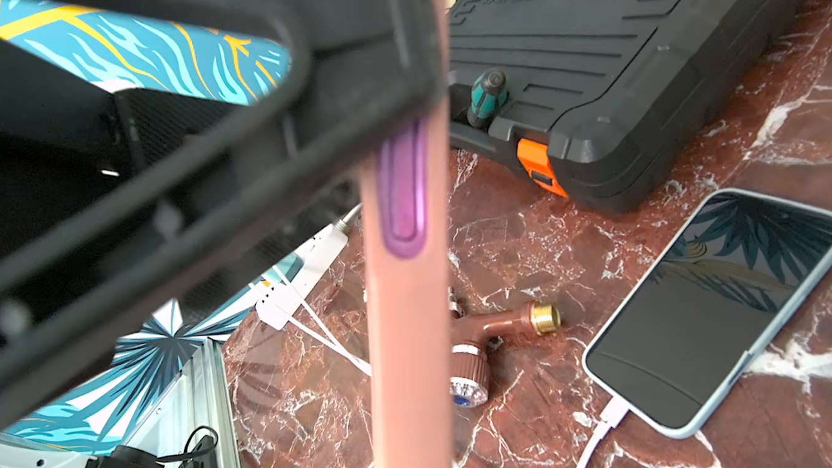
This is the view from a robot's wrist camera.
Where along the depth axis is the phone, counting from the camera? Estimated at 25.6 centimetres.
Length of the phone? Looks like 15.1 centimetres.
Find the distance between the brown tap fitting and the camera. 31.3 centimetres.
